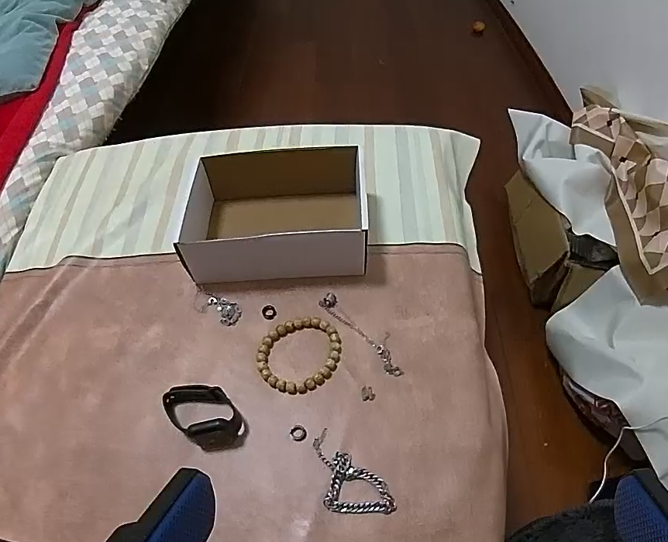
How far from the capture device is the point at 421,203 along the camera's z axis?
0.55 meters

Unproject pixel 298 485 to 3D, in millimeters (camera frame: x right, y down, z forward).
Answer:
(-34, 178, 374)

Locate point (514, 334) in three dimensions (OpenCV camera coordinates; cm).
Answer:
(37.5, 13.0, 93.7)

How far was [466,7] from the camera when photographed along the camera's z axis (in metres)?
1.84

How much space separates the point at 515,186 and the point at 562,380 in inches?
17.31

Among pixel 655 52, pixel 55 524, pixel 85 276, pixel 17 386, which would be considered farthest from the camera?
pixel 655 52

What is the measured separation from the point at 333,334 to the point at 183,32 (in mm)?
1838

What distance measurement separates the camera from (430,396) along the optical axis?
0.41 metres

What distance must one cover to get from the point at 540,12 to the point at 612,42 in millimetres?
517

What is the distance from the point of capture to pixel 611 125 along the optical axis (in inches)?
35.08

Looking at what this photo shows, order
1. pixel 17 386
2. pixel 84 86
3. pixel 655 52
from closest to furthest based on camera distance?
1. pixel 17 386
2. pixel 84 86
3. pixel 655 52

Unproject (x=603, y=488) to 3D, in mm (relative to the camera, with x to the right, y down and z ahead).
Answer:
(494, 399, 717)

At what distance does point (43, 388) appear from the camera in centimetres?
43.5

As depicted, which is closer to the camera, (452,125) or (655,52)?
(655,52)

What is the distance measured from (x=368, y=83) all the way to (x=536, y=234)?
2.772ft

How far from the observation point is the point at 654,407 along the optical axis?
61.5 cm

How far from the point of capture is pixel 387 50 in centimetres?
159.6

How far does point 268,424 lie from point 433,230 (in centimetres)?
27.3

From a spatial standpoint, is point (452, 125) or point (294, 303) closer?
point (294, 303)

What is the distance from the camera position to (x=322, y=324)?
45.7cm

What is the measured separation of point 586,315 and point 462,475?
0.57 metres

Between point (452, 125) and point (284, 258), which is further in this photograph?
point (452, 125)

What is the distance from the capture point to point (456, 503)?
0.35 meters
